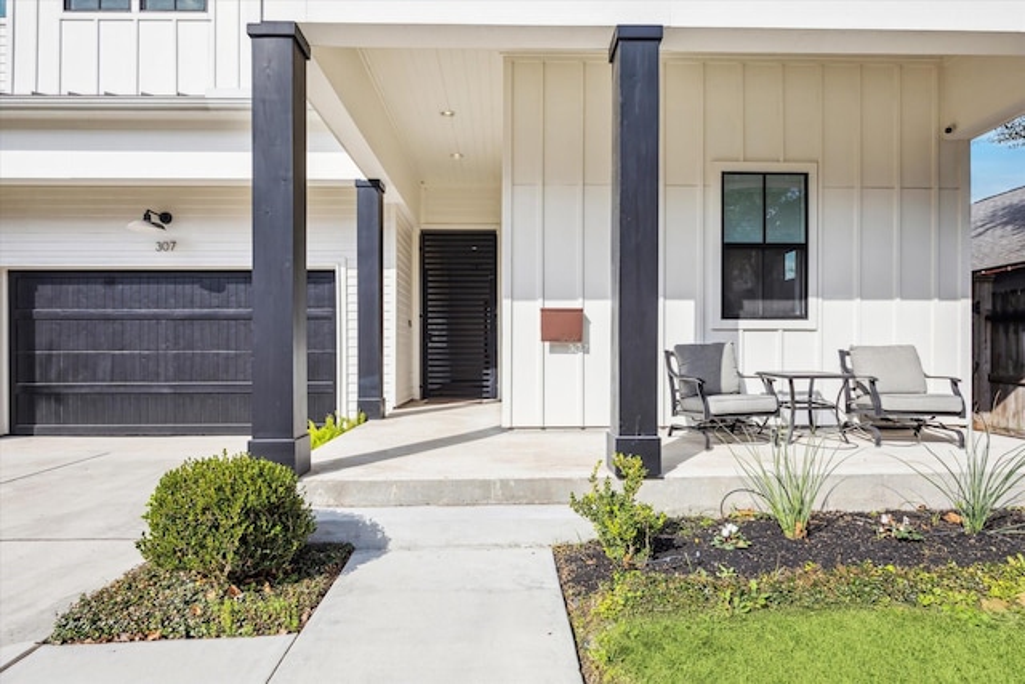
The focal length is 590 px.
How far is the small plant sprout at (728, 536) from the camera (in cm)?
302.1
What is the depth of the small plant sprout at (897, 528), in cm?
311.7
